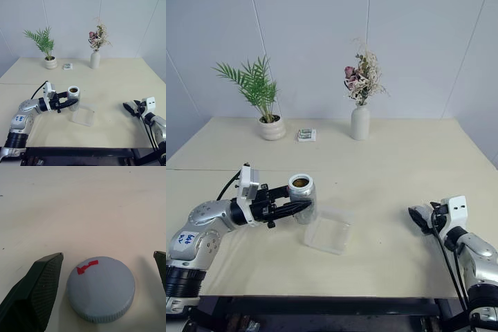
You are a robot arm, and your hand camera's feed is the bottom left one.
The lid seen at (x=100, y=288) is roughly 4 centimeters across.
